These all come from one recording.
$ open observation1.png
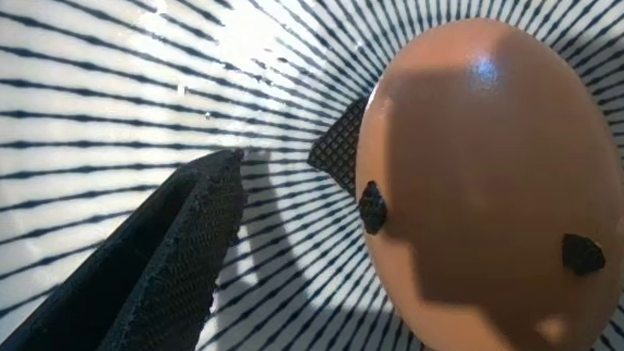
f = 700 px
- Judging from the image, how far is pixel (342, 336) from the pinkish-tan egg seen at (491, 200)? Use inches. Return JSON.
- {"value_in": 2.3}
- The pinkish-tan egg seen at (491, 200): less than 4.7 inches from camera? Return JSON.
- {"value": true}
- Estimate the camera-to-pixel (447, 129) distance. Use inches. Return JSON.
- {"value_in": 3.8}
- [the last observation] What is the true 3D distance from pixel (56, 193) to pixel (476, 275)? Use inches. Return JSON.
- {"value_in": 3.1}
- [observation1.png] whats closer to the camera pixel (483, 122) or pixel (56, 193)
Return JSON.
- {"value": "pixel (483, 122)"}
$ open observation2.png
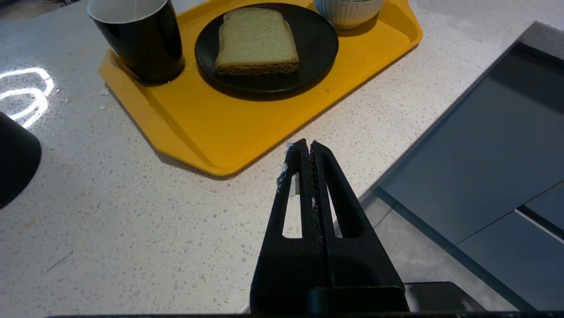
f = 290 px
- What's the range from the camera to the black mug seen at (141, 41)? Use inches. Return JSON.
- {"value_in": 12.6}
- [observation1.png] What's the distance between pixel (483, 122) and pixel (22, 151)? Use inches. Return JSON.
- {"value_in": 3.2}
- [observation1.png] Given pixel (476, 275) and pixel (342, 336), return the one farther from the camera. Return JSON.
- {"value": "pixel (342, 336)"}
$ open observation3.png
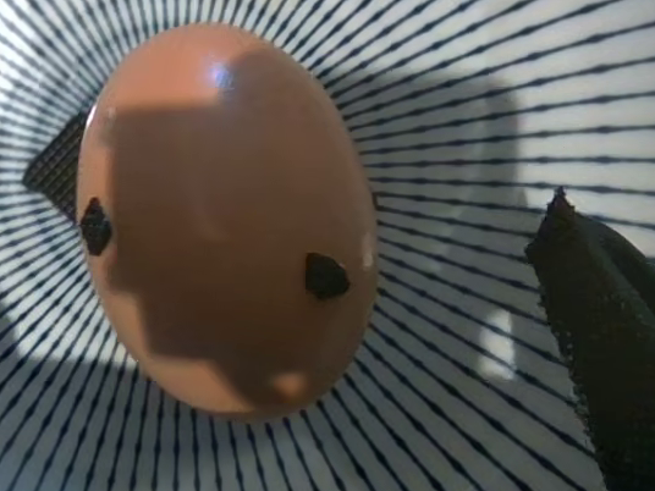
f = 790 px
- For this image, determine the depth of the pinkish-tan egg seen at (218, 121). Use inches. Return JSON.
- {"value_in": 4.0}
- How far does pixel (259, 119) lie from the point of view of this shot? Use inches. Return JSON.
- {"value_in": 4.0}
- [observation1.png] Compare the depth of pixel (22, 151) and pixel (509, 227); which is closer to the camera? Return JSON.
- {"value": "pixel (509, 227)"}
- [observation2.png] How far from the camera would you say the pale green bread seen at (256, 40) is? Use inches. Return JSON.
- {"value_in": 15.7}
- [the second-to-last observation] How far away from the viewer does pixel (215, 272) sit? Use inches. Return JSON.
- {"value_in": 10.0}
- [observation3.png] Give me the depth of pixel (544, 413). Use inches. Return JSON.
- {"value_in": 5.8}
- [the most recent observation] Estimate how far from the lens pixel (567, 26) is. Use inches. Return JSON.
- {"value_in": 5.5}
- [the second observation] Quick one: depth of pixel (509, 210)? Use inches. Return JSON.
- {"value_in": 29.0}
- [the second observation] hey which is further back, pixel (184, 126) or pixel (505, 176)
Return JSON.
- {"value": "pixel (505, 176)"}
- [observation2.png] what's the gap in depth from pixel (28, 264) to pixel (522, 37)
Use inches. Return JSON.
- {"value_in": 8.8}
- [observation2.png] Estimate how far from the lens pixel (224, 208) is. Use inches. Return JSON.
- {"value_in": 11.3}
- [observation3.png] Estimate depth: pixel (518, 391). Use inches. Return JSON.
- {"value_in": 5.9}
